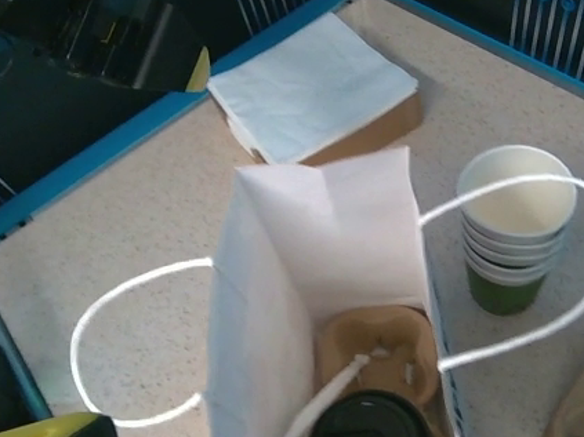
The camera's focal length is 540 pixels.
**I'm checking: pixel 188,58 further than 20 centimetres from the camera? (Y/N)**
Y

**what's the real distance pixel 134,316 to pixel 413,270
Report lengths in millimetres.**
339 millimetres

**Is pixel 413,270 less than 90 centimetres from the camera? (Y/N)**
Y

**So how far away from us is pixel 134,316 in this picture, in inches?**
24.7 inches

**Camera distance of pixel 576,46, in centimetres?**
65.7 centimetres

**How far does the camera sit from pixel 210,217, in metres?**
0.685 metres

